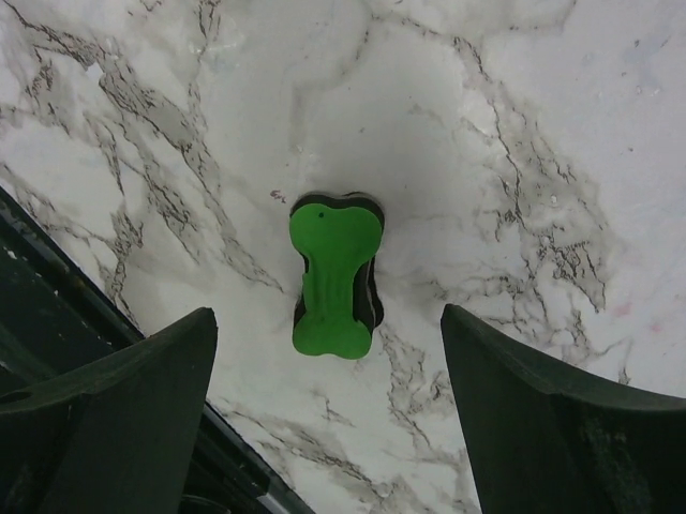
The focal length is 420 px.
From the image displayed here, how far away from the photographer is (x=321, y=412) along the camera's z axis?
0.24 m

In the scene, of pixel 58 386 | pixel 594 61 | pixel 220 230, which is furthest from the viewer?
pixel 220 230

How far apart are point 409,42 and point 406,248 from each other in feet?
0.27

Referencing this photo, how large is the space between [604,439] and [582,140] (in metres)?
0.14

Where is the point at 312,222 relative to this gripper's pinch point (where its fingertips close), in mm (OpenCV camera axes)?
(-7, -34, 14)

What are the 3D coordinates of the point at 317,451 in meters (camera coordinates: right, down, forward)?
(-0.017, 0.116, 0.253)

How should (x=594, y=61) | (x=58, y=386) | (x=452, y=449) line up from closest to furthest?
(x=58, y=386) → (x=594, y=61) → (x=452, y=449)

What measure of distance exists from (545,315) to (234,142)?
0.16 m

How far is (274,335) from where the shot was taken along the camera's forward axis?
21.3 centimetres

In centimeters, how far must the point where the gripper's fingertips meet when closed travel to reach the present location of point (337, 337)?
3.6

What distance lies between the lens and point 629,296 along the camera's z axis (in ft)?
0.62

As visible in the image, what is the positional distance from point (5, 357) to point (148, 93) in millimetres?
177

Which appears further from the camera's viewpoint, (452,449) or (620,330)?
(452,449)

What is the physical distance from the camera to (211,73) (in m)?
0.16

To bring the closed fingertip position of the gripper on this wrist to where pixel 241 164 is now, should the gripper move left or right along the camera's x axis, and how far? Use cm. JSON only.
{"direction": "left", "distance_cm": 3.7}

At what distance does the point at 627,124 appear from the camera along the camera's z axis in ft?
0.51

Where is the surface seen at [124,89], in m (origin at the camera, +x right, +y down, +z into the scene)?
(-0.086, -0.066, 0.161)

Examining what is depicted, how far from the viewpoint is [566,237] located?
177mm

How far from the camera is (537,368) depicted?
86mm

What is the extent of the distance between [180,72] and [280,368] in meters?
0.15

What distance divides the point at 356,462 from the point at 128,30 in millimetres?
247

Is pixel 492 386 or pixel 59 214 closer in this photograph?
pixel 492 386

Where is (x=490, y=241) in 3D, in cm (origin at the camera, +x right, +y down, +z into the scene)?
(6.2, -0.8, 18.0)

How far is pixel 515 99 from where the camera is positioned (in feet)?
0.50

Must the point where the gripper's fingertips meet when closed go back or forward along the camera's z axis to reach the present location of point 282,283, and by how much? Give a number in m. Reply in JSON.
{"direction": "forward", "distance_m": 0.049}

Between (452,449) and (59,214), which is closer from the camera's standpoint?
(59,214)

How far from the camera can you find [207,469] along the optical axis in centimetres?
26.5
